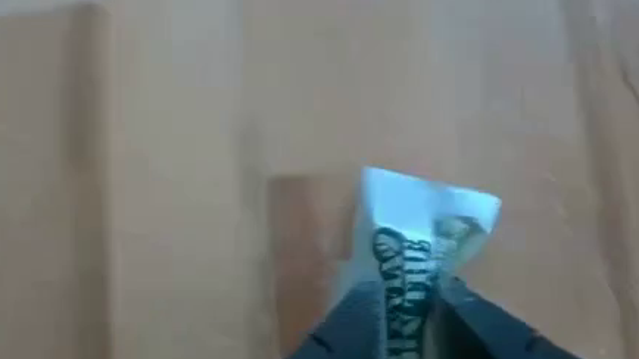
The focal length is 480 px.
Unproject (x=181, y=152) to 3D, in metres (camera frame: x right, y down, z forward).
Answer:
(-0.038, -0.007, 0.139)

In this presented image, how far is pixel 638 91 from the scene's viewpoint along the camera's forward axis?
11.6 centimetres

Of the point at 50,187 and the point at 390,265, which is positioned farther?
the point at 50,187

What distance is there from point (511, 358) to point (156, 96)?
0.119m

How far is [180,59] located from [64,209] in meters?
0.054

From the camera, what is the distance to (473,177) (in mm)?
120

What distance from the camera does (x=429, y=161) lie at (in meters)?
0.124

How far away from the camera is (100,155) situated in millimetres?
145

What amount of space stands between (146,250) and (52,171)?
3.9 cm

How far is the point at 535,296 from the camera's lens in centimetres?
11.1

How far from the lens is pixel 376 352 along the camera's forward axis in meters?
0.071

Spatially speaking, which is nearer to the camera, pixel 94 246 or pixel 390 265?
pixel 390 265

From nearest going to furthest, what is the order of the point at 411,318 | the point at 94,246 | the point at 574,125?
the point at 411,318 < the point at 574,125 < the point at 94,246

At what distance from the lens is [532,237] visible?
0.374 feet

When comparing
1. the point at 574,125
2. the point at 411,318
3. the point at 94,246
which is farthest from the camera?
the point at 94,246

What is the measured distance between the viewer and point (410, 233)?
10.4 cm

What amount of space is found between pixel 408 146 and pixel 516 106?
0.030m

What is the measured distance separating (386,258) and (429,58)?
0.193 feet

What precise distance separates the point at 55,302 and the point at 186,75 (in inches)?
2.90

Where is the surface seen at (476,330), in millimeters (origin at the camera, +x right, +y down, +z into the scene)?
(25, 24, 73)

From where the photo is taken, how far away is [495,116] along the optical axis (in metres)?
0.122

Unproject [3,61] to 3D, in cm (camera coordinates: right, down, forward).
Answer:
(-9.5, -3.6, 15.7)

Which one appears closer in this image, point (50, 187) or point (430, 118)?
point (430, 118)
